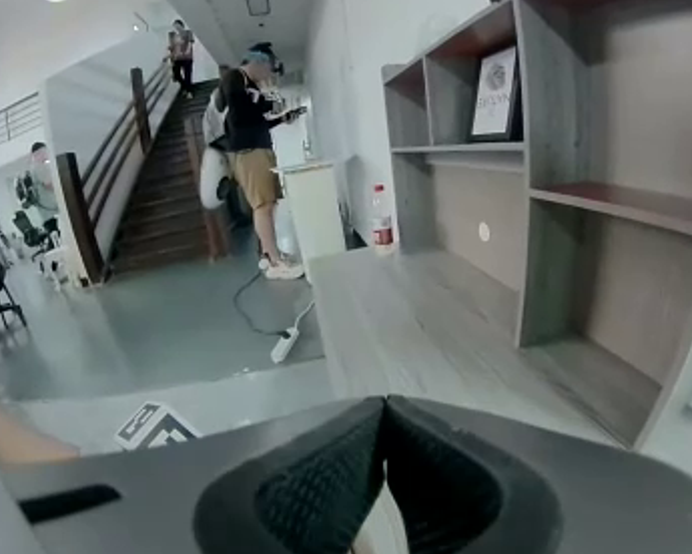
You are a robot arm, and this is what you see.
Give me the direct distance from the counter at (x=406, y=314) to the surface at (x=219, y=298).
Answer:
1608 mm.
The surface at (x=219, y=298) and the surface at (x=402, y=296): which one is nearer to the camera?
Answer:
The surface at (x=402, y=296).
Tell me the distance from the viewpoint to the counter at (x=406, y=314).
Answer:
634 mm.
